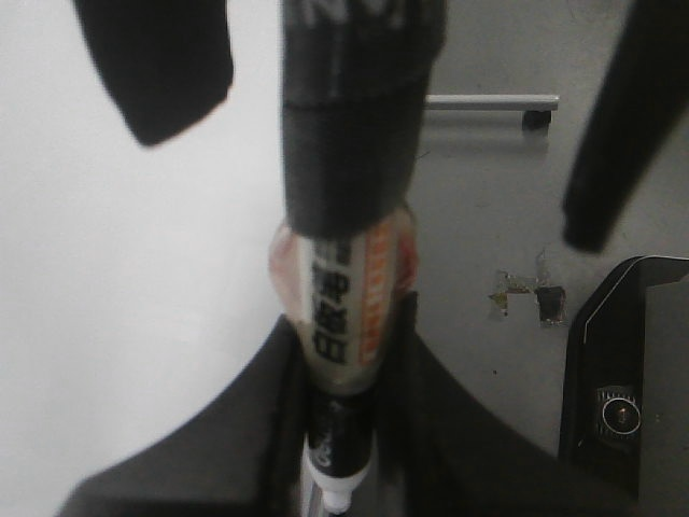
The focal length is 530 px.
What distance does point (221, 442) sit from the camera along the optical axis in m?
0.065

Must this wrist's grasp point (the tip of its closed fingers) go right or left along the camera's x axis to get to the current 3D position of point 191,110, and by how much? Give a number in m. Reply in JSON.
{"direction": "left", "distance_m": 0.031}

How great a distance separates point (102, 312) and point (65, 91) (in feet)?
0.412

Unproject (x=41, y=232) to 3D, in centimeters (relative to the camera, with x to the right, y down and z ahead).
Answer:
(-15.1, -0.2, 26.6)

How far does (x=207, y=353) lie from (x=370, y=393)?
0.604 feet

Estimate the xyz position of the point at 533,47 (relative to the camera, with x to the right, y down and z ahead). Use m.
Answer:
(0.424, -0.426, 1.206)

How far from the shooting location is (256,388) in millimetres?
81

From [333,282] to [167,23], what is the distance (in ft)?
0.182

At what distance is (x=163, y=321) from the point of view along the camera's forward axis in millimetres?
269

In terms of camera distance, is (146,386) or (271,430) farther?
(146,386)

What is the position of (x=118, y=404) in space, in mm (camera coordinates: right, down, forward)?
(-110, 81, 261)

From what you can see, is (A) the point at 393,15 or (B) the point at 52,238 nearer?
(A) the point at 393,15

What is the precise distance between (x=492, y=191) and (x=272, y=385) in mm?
1100

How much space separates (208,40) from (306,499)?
173 mm

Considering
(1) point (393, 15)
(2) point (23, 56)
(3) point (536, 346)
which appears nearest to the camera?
(1) point (393, 15)

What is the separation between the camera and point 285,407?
0.076 metres

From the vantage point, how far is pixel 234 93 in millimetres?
280

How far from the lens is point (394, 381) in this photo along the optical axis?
8.7 cm

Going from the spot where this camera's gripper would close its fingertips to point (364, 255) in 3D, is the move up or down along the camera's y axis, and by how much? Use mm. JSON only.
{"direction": "up", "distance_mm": 30}

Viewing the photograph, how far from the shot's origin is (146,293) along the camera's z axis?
269 millimetres

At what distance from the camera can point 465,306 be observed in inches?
41.82

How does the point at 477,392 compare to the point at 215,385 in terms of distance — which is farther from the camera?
the point at 477,392

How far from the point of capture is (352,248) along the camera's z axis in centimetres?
8.1

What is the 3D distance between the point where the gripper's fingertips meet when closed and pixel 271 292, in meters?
0.158

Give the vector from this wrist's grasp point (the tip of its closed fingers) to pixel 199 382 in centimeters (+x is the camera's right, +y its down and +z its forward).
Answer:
(-7.2, 4.0, 14.9)

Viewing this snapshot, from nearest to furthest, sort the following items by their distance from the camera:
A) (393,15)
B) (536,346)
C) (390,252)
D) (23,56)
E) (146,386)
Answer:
(393,15) → (390,252) → (146,386) → (23,56) → (536,346)

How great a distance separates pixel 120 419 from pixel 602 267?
0.964 m
